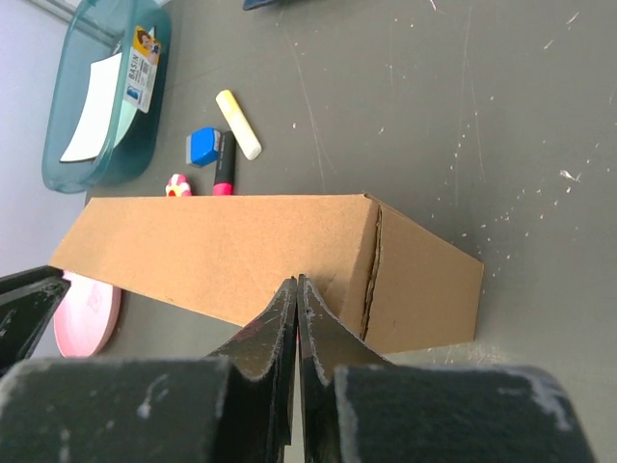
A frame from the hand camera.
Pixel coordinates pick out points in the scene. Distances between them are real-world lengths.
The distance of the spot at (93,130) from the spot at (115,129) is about 17.5cm.
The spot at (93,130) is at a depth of 66.0cm.
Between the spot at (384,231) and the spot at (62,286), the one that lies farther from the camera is the spot at (62,286).
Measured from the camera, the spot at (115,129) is 52.8cm away.
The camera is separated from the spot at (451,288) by 23.9cm.
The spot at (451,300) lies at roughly 24.1cm from the camera.
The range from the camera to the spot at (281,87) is 45.6cm.
